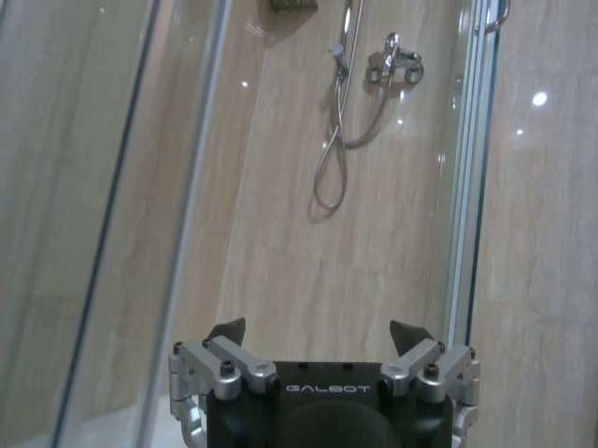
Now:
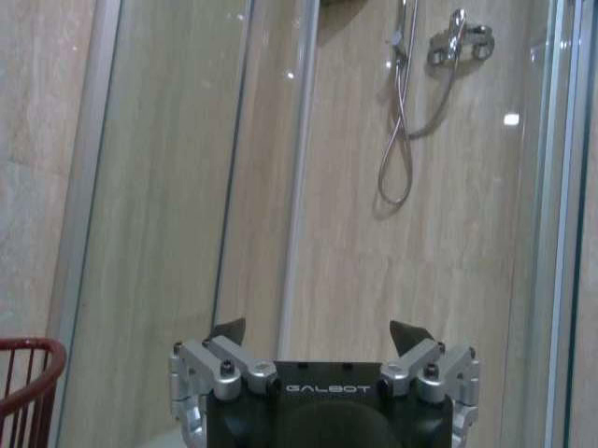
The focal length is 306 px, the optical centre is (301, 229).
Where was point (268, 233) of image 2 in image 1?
[198, 224]
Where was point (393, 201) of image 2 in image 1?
[327, 206]
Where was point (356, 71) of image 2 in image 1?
[300, 77]
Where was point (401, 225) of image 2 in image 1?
[333, 230]
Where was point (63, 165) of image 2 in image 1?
out of view
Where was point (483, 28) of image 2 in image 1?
[415, 56]
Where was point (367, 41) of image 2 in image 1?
[312, 50]
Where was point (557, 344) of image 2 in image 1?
[454, 336]
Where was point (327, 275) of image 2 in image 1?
[259, 275]
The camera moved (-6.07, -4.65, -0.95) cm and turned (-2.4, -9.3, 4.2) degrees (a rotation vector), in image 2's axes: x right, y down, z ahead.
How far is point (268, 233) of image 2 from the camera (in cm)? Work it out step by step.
Same point in image 1: (198, 224)
Lens distortion: small
With the camera's turn undone = (198, 224) rotated by (2.4, 9.3, -4.2) degrees = (250, 217)
Disparity in x = 250 - 268 = -18 px
Pixels from centre = 250 - 301 = -51 px
Depth = (focal length * move right - pixels from centre * move ahead) / disparity = (306 * (-6.07) - (-51) * (-0.95)) / (-18) = (-1857.42 - 48.45) / (-18) = -1905.87 / (-18) = 105.9 cm
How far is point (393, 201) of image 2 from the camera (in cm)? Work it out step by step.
Same point in image 1: (327, 206)
Lens distortion: small, but non-square pixels can throw off triangulation
Depth by eye ~ 109.1 cm
